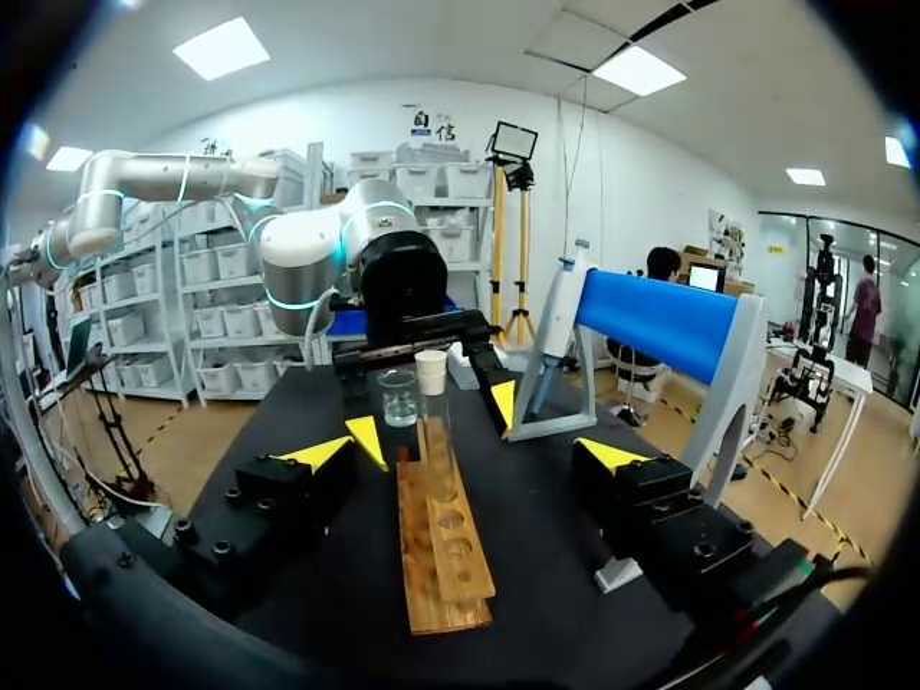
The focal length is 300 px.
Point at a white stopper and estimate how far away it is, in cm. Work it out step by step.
Pixel: (429, 360)
Opposite edges: (431, 351), (431, 394)
Span in pixels = 394 - 351 = 43 px
True span ≈ 2.9 cm
Distance from the camera = focal length · true span / span in pixels = 300 · 2.9 / 43 = 20.2 cm
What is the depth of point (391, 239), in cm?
21.5
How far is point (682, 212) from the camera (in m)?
2.75
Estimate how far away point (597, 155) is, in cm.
240.2
